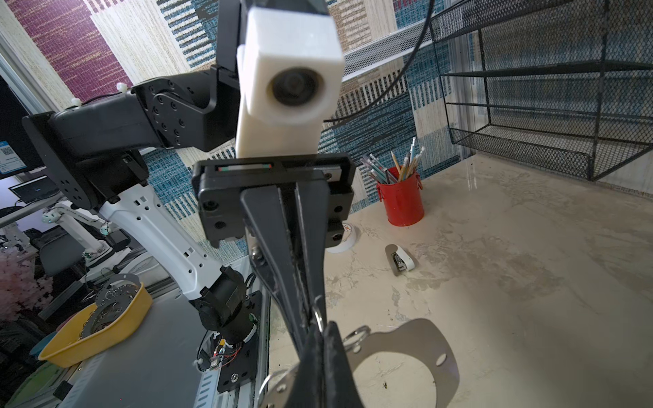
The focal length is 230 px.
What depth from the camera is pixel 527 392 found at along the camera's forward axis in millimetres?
260

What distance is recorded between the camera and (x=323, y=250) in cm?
12.6

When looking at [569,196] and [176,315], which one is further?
[176,315]

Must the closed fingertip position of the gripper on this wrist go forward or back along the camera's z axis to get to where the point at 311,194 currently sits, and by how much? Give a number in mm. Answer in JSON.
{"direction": "forward", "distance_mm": 45}

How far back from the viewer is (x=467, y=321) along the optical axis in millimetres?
343

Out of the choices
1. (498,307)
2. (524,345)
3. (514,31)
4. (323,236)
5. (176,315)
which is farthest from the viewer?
(176,315)

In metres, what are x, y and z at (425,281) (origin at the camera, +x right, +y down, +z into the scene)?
(0.190, 0.138, 0.424)

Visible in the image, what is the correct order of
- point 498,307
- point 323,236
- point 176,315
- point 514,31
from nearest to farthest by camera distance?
point 323,236, point 498,307, point 514,31, point 176,315

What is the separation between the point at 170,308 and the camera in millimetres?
668

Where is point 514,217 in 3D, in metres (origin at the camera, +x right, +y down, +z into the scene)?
(0.388, 0.030, 0.463)

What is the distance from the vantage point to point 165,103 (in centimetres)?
22.8

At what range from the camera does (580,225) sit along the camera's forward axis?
1.302ft

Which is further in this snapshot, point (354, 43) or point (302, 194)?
point (354, 43)

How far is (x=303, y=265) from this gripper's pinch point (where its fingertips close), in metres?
0.036

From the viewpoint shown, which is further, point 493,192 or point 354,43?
point 354,43

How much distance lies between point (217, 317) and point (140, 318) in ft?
1.391

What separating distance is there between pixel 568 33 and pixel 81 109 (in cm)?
78.9

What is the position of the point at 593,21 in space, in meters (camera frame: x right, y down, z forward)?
(0.467, -0.289, 0.393)

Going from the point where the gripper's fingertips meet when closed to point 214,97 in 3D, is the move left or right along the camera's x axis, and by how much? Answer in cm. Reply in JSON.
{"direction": "left", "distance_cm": 9.9}

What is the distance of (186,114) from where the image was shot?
0.220 m

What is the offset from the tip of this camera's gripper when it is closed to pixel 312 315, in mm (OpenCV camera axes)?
(-6, 1, 16)

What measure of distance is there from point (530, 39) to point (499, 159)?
273 mm

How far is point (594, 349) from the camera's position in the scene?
26.8 cm

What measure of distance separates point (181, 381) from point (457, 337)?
51.1 cm

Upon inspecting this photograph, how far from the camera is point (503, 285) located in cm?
36.6

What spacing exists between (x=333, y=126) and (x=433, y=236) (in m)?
0.392

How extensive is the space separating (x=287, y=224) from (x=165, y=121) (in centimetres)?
20.3
